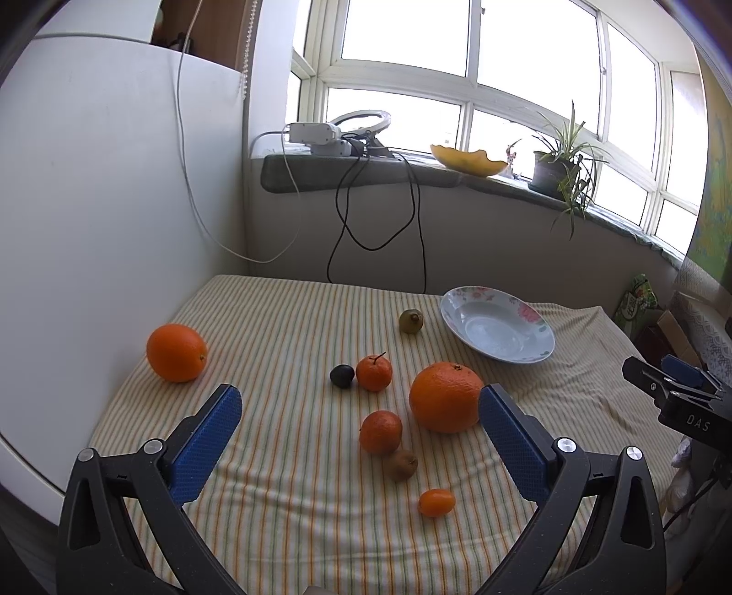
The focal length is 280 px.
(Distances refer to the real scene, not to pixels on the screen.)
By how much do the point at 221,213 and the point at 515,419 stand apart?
0.55m

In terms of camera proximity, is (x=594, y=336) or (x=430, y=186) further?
(x=430, y=186)

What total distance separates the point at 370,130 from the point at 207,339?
0.75m

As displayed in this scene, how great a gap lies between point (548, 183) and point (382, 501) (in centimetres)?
75.1

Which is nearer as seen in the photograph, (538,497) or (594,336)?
(538,497)

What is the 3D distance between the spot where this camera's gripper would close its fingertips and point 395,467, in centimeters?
11.2

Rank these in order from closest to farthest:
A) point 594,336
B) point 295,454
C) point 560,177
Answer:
point 295,454, point 594,336, point 560,177

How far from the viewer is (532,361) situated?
0.940 ft

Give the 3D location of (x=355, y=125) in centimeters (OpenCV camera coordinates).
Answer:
(-1.9, -65.9, 88.6)

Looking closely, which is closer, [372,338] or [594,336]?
[372,338]

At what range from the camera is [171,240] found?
0.33m

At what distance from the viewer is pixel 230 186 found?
48.9 centimetres

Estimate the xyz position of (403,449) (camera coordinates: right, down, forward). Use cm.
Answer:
(3.8, 12.7, 22.3)

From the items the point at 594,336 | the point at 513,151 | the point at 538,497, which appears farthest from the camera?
the point at 513,151

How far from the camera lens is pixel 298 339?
13.44 inches

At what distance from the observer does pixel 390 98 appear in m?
1.04

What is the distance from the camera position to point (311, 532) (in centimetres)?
15.2

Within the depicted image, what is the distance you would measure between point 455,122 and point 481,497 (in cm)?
141.7

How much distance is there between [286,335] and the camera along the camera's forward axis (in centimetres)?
34.4

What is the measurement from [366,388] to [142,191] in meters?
0.35

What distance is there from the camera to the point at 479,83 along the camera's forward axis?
93.1 centimetres

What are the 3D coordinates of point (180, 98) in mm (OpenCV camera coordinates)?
(-254, -290, 252)

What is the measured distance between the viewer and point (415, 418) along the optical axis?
25.2cm

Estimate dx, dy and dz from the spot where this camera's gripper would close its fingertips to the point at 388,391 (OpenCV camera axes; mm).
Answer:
(29, 56, 156)

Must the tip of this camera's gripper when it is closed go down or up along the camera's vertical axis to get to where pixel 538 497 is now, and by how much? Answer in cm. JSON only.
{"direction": "down", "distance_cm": 1.9}

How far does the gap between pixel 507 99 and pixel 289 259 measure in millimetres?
1283

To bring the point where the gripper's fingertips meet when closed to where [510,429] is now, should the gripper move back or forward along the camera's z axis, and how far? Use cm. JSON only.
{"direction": "back", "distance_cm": 5.5}
